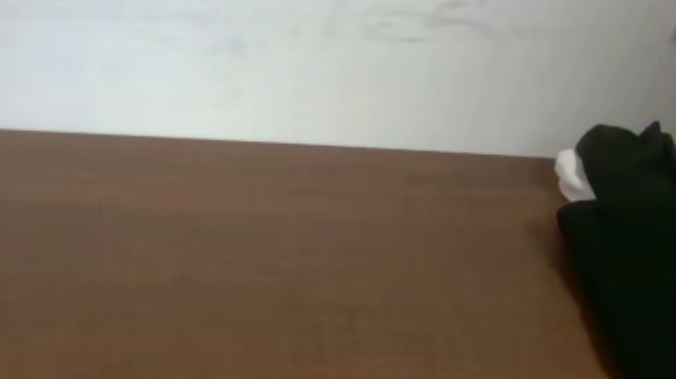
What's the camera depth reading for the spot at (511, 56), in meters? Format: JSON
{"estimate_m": 0.603}
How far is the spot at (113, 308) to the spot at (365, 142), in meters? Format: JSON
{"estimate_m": 0.338}
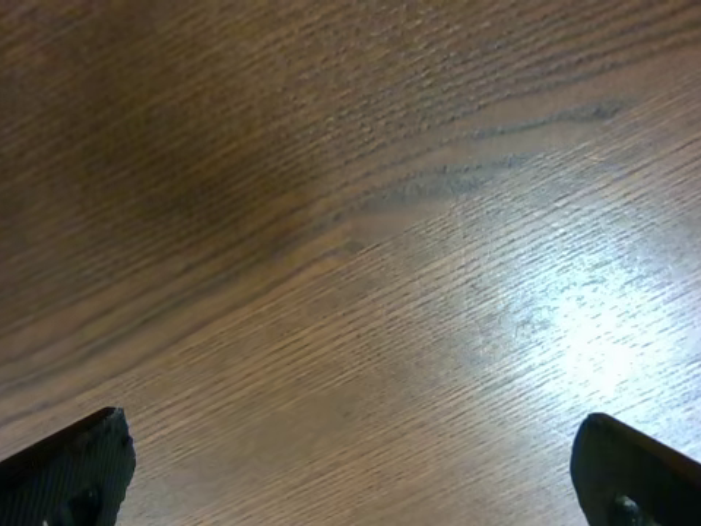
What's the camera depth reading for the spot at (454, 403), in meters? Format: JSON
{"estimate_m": 0.178}
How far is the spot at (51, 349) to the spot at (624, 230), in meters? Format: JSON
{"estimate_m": 0.202}
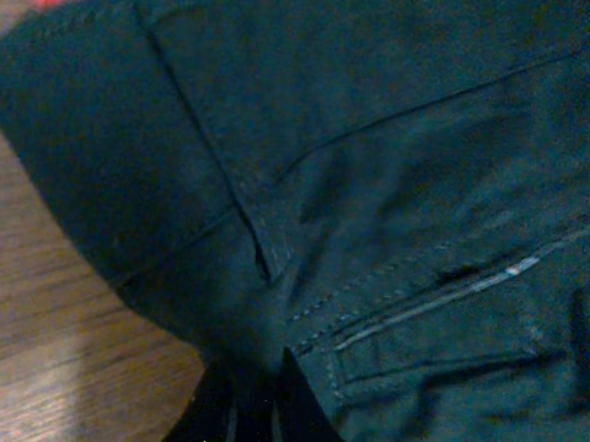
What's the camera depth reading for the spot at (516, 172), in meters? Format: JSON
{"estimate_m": 0.164}
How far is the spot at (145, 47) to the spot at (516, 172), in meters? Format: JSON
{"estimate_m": 0.143}
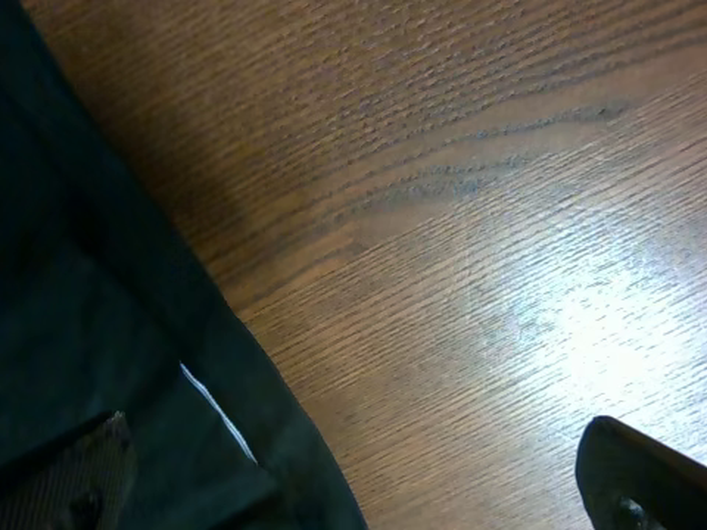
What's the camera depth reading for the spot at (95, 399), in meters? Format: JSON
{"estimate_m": 0.164}
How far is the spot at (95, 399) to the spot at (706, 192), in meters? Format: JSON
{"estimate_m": 0.224}
